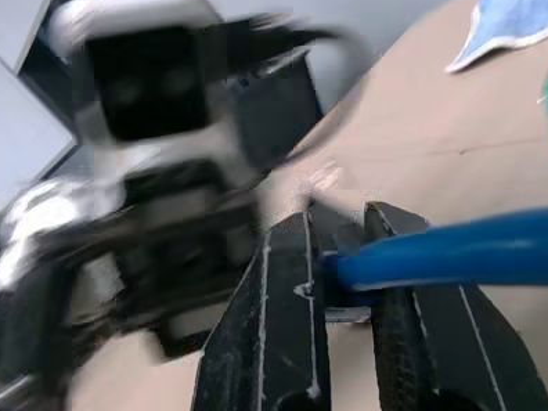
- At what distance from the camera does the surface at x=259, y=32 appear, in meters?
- Its depth is about 0.190 meters.
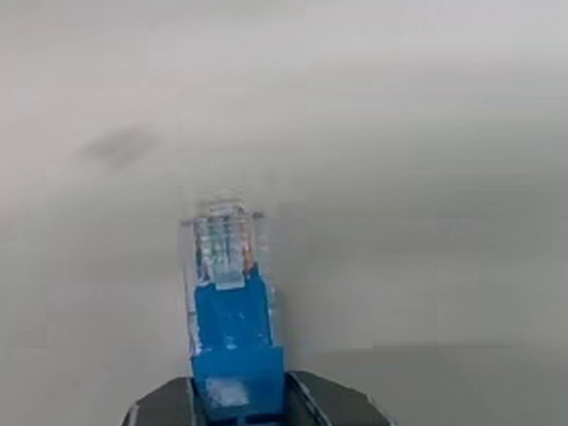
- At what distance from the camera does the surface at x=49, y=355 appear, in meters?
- Its depth is about 0.104 meters.
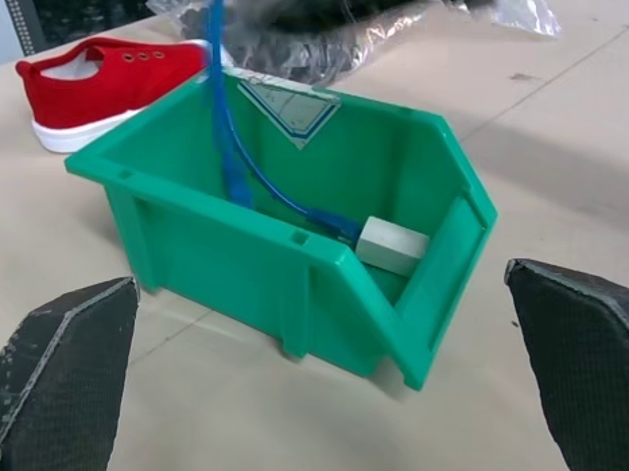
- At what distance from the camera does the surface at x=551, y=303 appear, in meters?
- Its depth is about 0.088 meters.
